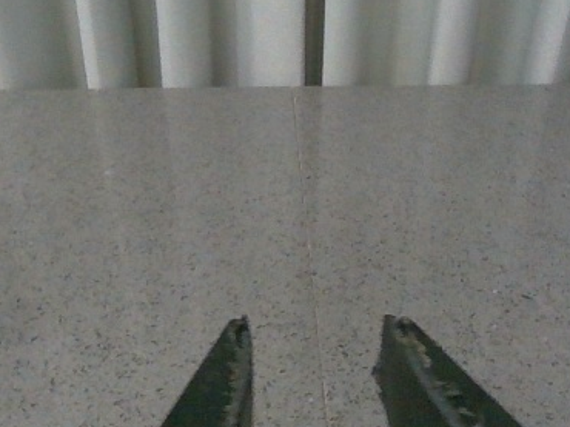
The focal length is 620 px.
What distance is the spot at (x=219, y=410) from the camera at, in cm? 7.5 cm
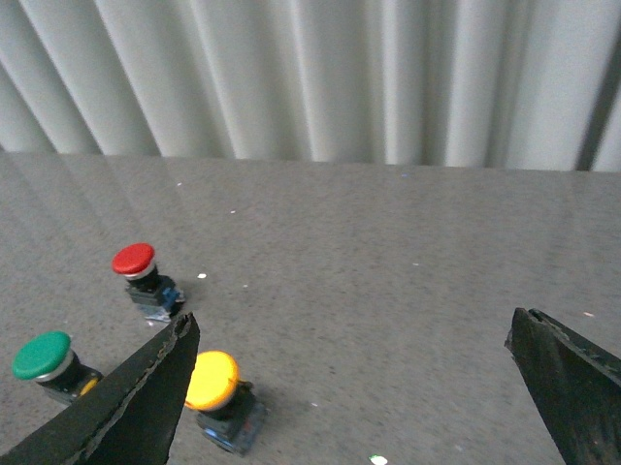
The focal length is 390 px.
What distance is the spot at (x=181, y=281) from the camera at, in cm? 43.2 cm
